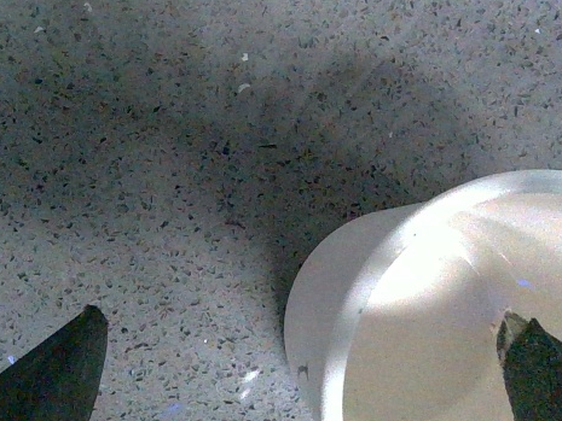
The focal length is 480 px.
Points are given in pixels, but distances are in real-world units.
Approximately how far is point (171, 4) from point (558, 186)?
0.144 m

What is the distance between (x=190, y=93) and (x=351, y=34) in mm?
66

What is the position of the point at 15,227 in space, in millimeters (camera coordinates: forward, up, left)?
(166, -6, 94)

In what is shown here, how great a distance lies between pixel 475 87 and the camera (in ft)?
0.634

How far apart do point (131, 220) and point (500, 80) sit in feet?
0.501

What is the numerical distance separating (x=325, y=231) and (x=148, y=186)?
67 millimetres

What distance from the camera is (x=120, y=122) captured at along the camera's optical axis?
6.78 inches

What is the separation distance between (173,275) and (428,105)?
11.6cm

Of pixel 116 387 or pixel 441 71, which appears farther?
pixel 441 71

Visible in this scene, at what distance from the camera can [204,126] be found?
17.6 cm

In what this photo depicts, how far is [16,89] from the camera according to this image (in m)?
0.167

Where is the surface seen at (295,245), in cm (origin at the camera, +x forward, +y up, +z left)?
(17.8, -1.3, -0.5)

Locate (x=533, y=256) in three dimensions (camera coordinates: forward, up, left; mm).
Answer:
(152, -14, -78)

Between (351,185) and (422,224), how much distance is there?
0.282 feet

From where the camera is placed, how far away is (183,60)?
177mm

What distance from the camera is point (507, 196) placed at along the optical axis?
10.3 centimetres

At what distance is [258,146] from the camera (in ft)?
0.586

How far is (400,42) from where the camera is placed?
0.191 metres

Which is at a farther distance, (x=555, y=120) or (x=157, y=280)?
(x=555, y=120)

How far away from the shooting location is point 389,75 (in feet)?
0.619
